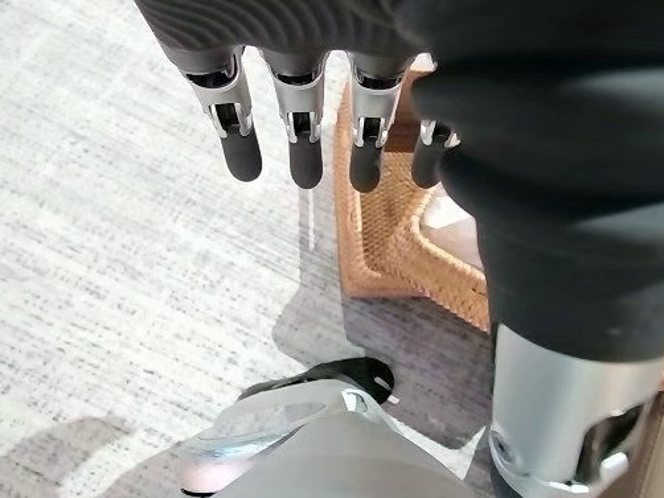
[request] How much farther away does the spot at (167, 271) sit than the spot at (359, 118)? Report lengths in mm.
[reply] 376 mm, approximately.
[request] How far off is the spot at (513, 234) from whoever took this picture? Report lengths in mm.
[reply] Roughly 58 mm from the viewpoint.
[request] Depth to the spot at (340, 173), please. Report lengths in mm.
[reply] Looks like 547 mm.
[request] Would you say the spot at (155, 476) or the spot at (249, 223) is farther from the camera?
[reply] The spot at (249, 223) is the more distant one.
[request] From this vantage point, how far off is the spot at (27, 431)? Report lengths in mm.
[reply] The spot at (27, 431) sits about 455 mm away.
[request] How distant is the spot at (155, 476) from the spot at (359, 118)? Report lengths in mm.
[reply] It comes to 487 mm.
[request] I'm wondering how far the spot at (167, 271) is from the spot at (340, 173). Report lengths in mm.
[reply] About 261 mm apart.
